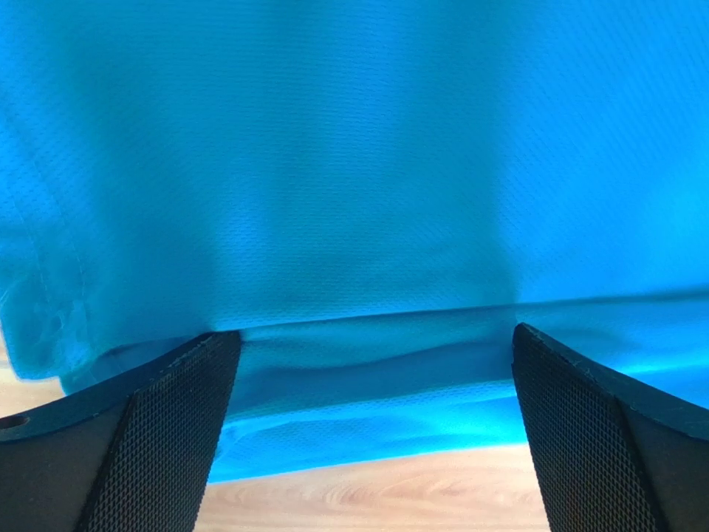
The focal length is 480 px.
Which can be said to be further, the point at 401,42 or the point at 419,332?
the point at 419,332

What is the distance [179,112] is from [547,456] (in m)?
0.117

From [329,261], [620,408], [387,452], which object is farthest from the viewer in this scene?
[387,452]

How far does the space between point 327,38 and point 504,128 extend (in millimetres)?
47

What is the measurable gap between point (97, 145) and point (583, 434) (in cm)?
12.1

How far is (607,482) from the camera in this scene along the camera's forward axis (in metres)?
0.084

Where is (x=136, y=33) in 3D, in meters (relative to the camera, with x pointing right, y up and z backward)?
(-0.043, 0.046, -0.097)

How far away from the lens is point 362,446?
0.558 feet

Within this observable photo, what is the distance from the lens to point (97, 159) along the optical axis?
4.37 inches

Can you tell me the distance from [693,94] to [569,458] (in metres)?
0.095

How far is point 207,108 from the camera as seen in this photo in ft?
0.352

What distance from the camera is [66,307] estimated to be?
0.131 meters

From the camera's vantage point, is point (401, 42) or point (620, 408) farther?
point (401, 42)

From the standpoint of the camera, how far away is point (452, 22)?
101 millimetres

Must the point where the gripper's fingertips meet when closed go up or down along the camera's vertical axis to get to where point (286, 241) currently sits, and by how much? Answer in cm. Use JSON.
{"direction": "up", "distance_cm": 2.7}

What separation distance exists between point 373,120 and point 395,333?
65mm

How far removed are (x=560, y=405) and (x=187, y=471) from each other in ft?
0.283

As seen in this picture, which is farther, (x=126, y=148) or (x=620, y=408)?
(x=126, y=148)

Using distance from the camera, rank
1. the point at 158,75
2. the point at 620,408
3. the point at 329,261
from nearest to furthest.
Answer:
the point at 620,408 < the point at 158,75 < the point at 329,261

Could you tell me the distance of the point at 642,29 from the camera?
10.6cm

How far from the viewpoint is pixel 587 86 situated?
0.112 m

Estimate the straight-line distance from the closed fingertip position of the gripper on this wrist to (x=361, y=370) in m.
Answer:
0.013

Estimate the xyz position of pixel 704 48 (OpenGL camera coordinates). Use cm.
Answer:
(8.3, 5.2, -11.0)

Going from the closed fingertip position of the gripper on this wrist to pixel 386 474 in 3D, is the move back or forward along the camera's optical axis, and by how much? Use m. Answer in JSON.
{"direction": "forward", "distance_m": 0.081}

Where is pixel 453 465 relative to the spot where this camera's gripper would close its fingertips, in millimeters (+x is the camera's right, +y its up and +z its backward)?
(43, -77, -83)

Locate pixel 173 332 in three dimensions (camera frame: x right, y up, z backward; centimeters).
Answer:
(-5.1, -1.9, -13.7)

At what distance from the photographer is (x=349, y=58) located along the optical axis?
103mm
